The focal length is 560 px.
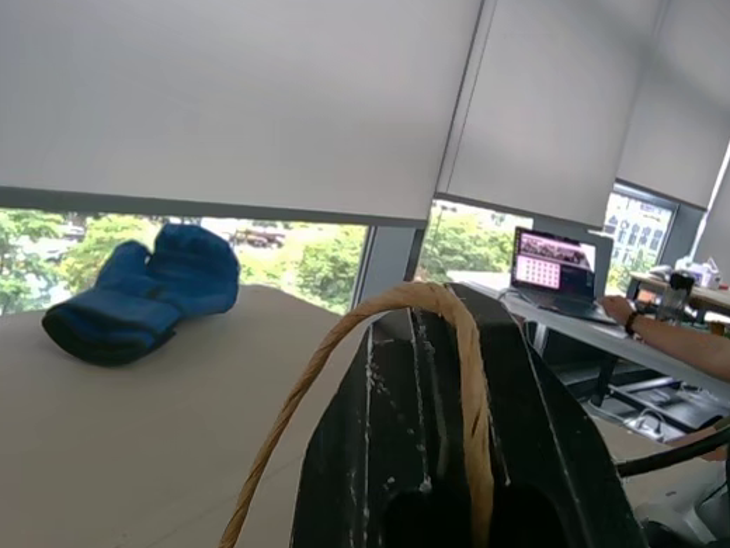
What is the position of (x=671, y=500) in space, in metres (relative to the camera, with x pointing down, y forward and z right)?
(0.123, 0.291, 0.166)

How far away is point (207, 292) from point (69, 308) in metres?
0.195

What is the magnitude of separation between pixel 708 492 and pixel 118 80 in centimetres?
77.3

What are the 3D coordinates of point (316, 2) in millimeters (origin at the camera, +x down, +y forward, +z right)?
(-438, 899, -78)

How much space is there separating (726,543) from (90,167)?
0.758 m

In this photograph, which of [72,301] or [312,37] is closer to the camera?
[72,301]

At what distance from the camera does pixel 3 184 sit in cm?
66.0

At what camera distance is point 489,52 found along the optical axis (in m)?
1.228

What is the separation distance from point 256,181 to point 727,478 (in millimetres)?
779

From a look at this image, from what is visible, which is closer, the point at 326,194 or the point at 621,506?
the point at 621,506

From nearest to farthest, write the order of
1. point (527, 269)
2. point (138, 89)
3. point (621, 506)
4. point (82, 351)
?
1. point (621, 506)
2. point (82, 351)
3. point (138, 89)
4. point (527, 269)

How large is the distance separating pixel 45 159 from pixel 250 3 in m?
0.369

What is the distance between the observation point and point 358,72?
986 millimetres

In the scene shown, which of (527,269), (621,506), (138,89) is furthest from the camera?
(527,269)

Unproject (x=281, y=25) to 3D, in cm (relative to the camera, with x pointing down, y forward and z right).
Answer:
(-38.8, 87.3, -13.0)

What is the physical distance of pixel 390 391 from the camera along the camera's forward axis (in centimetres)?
6.4

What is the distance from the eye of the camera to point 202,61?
0.812m

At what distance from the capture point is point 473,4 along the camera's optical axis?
1121 mm

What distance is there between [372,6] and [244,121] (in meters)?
0.315

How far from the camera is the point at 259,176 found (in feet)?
3.004

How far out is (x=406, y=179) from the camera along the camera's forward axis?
1152mm

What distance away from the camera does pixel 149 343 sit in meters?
0.563
